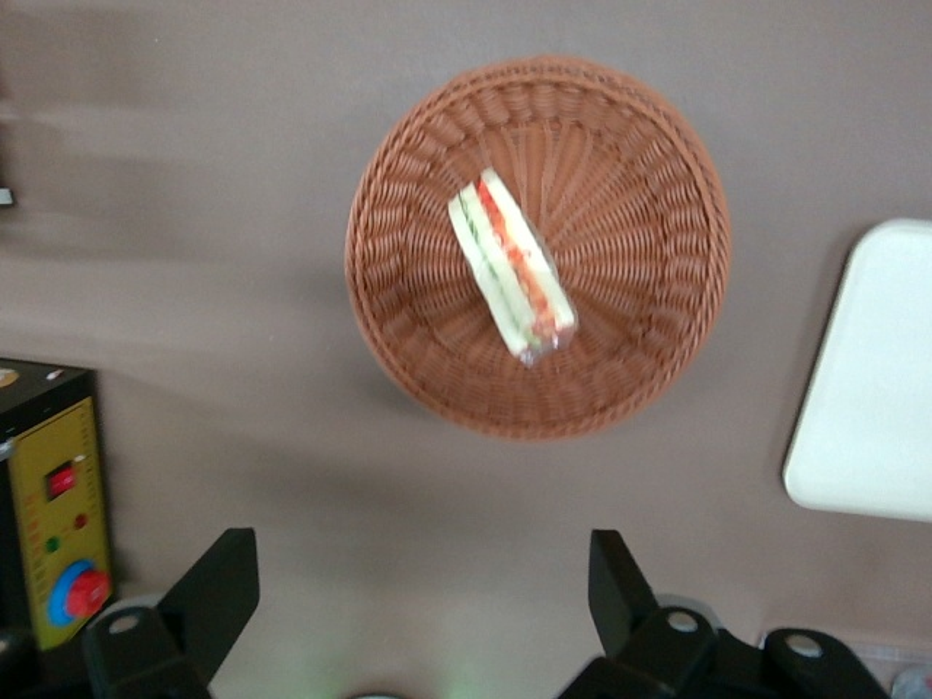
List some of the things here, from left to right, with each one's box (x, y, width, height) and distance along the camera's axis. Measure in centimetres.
- yellow black control box: [0, 358, 112, 293]; 50.3 cm
- wicker basket: [345, 57, 385, 383]; 45.5 cm
- wrapped sandwich: [449, 169, 128, 197]; 39.9 cm
- white plastic tray: [783, 220, 149, 301]; 52.2 cm

